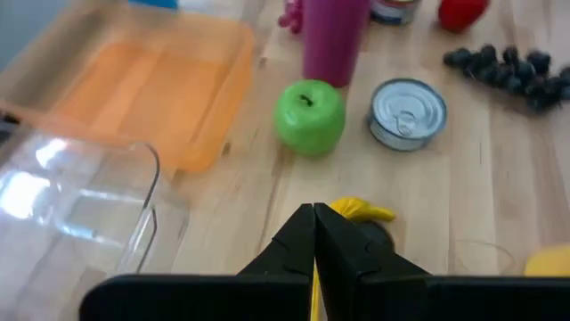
| less depth (the purple bottle vs the red strawberry at <461, 12>) | The purple bottle |
| the glossy green apple range from camera | 11.3 inches |
| the glossy green apple width (real) | 2.8 inches |
